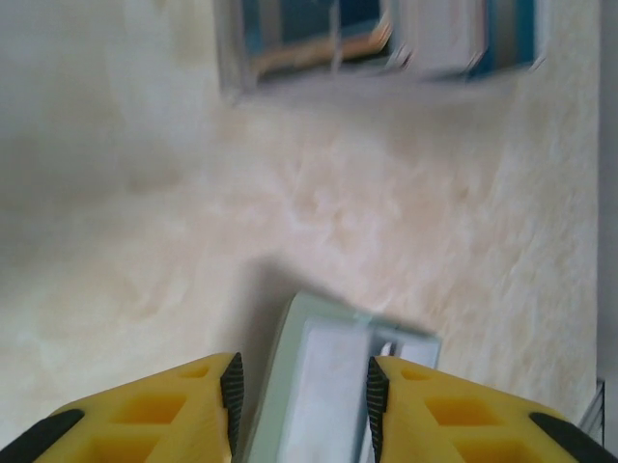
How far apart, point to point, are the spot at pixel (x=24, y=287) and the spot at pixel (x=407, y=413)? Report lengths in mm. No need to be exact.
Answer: 113 mm
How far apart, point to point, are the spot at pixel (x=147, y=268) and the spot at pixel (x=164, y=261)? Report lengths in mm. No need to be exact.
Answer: 7 mm
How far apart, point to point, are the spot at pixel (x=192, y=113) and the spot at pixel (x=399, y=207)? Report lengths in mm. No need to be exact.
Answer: 135 mm
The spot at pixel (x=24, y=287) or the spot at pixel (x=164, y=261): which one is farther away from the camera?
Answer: It's the spot at pixel (x=164, y=261).
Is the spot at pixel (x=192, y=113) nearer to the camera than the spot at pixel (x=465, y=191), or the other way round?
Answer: The spot at pixel (x=192, y=113) is nearer the lens.
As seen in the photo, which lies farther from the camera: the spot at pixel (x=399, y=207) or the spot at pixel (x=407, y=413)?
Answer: The spot at pixel (x=399, y=207) is deeper.
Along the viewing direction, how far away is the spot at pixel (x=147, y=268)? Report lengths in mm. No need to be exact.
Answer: 135 mm, roughly.
